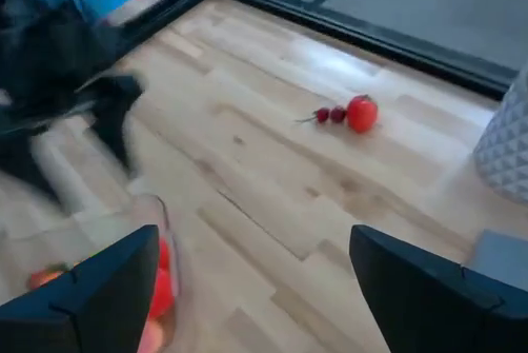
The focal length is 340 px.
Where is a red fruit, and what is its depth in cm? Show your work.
Location: (363, 109)
Edge pixels: (361, 95), (361, 132)
Span in the image = 132 - 95 = 37 px
True span: about 5.1 cm
Distance from the camera = focal length * true span / span in the image = 340 * 5.1 / 37 = 46.9 cm
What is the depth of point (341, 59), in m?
0.590
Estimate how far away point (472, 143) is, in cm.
45.1
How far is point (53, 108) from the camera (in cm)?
28.2
